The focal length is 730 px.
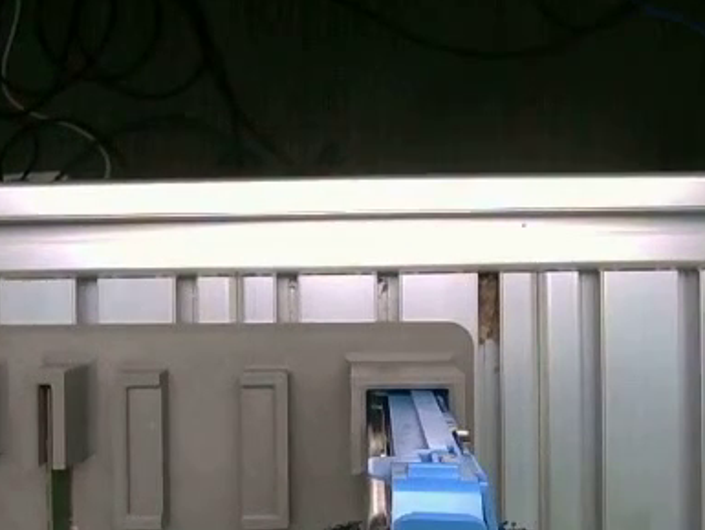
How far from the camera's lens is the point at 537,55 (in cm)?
112.3

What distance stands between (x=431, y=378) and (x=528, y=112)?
0.946 m

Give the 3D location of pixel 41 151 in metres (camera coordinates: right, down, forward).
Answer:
(-0.487, -0.178, 1.134)

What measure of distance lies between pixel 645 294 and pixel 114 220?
21.4 centimetres

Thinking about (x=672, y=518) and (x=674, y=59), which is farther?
(x=674, y=59)

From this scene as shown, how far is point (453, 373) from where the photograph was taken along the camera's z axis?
10.42 inches

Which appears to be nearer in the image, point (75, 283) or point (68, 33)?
point (75, 283)

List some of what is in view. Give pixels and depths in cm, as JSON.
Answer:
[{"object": "grey holder plate", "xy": [198, 369], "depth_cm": 27.9}, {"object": "ribbed metal desk", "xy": [691, 424], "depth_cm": 28.6}]

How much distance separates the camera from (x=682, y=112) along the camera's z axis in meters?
1.126

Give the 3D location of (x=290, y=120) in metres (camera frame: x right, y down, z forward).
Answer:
(-0.096, -0.224, 1.124)

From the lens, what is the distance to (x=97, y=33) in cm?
113.3

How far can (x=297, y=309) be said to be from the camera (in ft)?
0.944

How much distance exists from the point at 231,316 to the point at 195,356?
0.070ft

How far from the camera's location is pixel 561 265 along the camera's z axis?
11.32 inches

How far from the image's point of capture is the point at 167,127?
1.129 meters

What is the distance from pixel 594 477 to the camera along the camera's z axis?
0.941ft

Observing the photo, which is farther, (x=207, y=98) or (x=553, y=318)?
(x=207, y=98)

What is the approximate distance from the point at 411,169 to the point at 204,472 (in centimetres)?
88.9
